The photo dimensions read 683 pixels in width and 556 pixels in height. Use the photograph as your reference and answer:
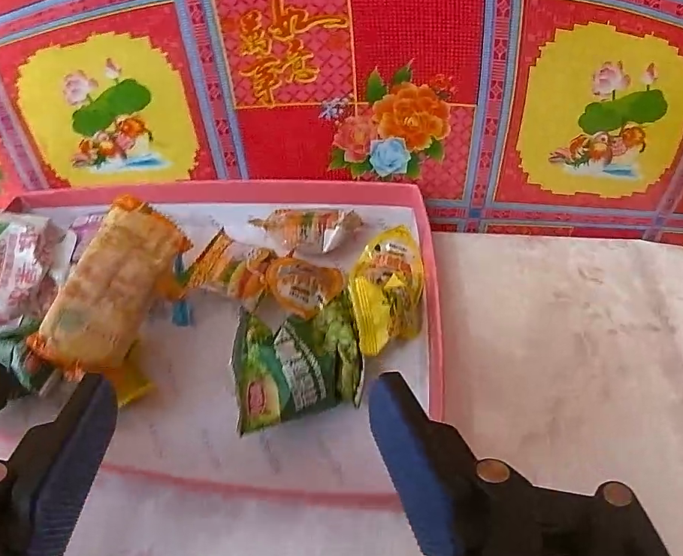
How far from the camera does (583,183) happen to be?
0.837 feet

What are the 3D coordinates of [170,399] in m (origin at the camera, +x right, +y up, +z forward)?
(-0.080, -0.059, 0.204)

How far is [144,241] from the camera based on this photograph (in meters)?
0.215

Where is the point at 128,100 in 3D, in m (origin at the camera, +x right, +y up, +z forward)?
(-0.117, 0.101, 0.226)

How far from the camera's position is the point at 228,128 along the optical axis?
0.790 ft

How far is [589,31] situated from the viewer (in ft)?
0.605

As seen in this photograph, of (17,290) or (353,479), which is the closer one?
(353,479)

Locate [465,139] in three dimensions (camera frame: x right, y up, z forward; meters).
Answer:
(0.071, 0.074, 0.241)

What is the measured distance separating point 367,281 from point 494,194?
12.0 centimetres

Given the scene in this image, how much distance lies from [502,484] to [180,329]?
0.193 m

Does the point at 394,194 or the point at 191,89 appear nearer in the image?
the point at 191,89

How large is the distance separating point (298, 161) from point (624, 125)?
0.195 meters

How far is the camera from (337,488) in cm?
17.9

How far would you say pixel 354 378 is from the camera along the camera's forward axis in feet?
0.627

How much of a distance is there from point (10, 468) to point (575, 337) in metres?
0.245

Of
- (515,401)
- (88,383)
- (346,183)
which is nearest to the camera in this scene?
(88,383)

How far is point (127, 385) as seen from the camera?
0.633ft

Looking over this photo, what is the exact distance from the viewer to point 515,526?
0.066 m

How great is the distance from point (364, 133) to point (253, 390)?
0.146 metres

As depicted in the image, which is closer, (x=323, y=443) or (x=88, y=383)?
(x=88, y=383)

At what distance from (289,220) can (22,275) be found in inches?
6.30

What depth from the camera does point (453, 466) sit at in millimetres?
82

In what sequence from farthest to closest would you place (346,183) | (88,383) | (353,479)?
(346,183) → (353,479) → (88,383)
